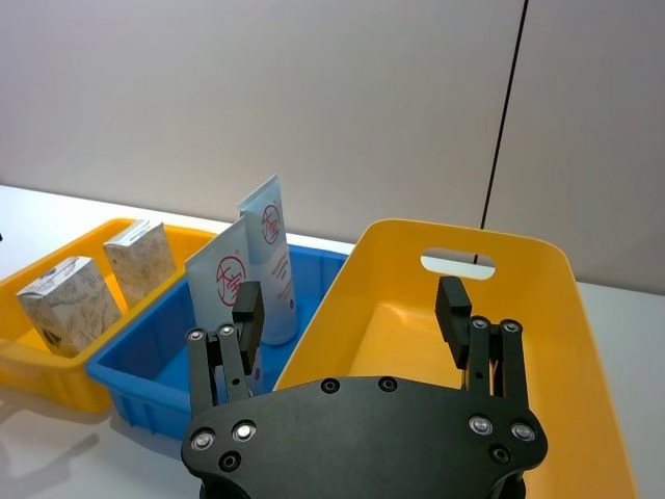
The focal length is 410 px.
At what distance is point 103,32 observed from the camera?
1.886ft

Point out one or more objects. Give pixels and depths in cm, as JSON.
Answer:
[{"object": "white soft pack", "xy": [68, 299], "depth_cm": 35.7}, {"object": "small beige carton", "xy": [138, 261], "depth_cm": 43.6}]

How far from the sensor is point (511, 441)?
4.06 inches

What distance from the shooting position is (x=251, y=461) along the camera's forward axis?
0.338 feet

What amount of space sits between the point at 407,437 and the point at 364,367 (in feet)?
1.031

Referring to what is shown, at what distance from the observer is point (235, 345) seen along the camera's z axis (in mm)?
151

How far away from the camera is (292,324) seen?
440mm

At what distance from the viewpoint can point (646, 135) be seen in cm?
42.8

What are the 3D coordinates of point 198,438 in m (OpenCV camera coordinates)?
(-0.037, 0.052, 0.111)

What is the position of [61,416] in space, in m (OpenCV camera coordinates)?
(-0.248, 0.153, 0.368)

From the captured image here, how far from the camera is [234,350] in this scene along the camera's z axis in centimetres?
15.0

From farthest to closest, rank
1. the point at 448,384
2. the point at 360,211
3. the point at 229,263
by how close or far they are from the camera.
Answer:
the point at 360,211
the point at 448,384
the point at 229,263

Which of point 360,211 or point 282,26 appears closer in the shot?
point 282,26

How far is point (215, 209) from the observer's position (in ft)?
2.251

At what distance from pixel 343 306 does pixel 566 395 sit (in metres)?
0.186

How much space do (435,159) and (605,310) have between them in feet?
0.895

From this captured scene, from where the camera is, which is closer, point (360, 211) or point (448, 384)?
point (448, 384)

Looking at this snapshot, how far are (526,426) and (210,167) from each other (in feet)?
2.010
